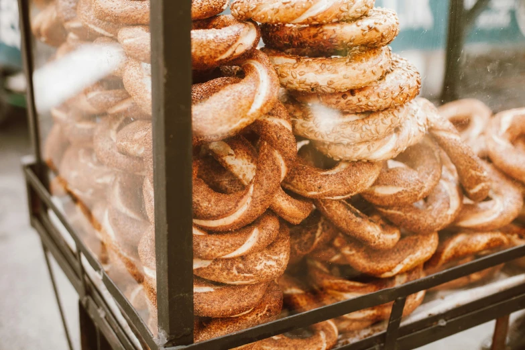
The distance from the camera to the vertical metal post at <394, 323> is 66.2 cm.
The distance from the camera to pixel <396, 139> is 65.1 cm.
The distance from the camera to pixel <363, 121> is 62.7 cm.
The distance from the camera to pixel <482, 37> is 75.2 cm.
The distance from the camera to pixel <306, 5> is 57.5 cm.
